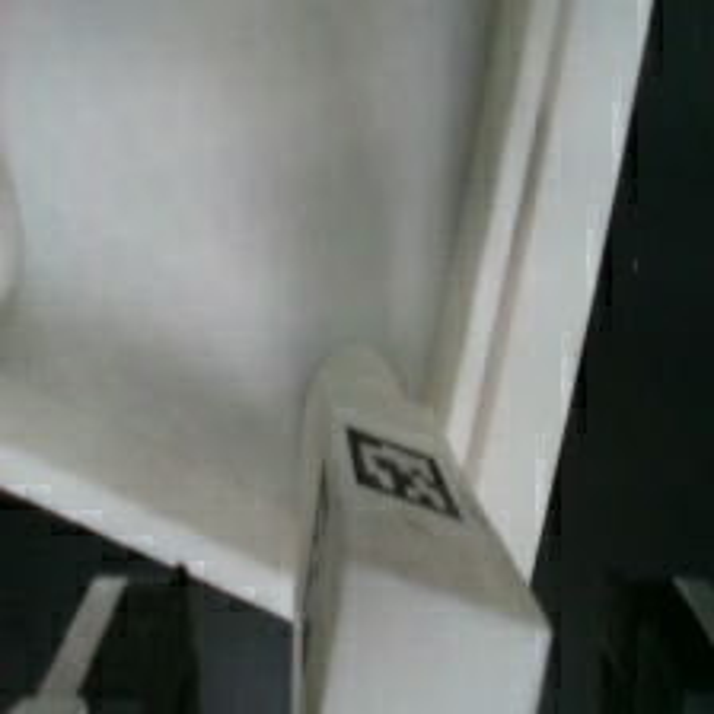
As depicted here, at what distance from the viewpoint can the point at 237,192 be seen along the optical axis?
5.69 inches

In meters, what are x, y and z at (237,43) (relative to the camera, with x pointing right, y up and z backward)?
(-0.035, 0.048, -0.140)

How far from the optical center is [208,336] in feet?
0.486

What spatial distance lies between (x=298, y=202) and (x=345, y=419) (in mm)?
53

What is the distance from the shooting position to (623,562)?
0.583 ft

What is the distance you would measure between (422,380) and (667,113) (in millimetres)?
91

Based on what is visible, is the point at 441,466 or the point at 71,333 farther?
the point at 71,333

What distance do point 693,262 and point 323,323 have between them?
0.123 metres

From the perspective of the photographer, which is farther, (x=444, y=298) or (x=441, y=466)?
(x=444, y=298)

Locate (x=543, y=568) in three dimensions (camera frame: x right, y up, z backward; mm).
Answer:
(62, -42, -174)

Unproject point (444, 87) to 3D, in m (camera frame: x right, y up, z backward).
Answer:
(0.024, 0.044, -0.148)

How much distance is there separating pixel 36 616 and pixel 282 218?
0.335 ft

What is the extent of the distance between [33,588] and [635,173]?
20.0 cm

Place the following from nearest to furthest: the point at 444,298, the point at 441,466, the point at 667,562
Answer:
1. the point at 441,466
2. the point at 444,298
3. the point at 667,562

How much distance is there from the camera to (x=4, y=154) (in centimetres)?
13.6

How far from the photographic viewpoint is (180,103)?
140 millimetres

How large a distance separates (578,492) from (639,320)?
3.8 cm

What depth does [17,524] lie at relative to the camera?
0.493 ft

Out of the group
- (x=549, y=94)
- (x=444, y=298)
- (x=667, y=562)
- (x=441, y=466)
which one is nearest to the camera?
(x=441, y=466)

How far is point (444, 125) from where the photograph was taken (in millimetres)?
150

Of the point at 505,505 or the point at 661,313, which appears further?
the point at 661,313

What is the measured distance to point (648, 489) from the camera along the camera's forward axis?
17.5 centimetres

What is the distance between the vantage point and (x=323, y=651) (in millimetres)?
71
